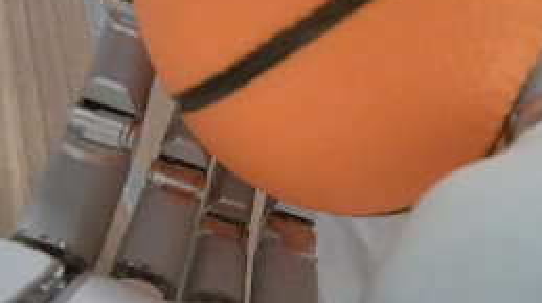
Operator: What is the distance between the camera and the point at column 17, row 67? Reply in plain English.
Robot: Relative to the camera, the point at column 17, row 67 sits at a depth of 0.235 metres.
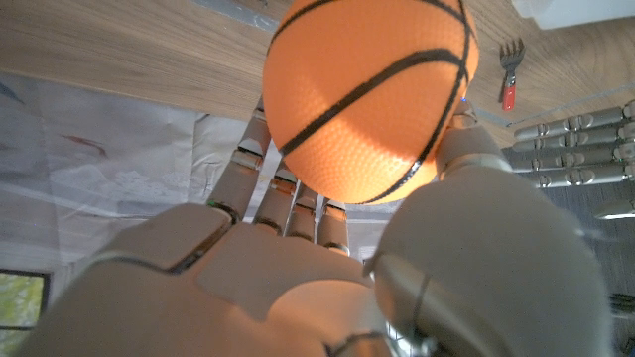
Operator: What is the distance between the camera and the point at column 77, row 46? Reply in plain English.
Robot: Relative to the camera, the point at column 77, row 46 sits at a depth of 0.276 metres.
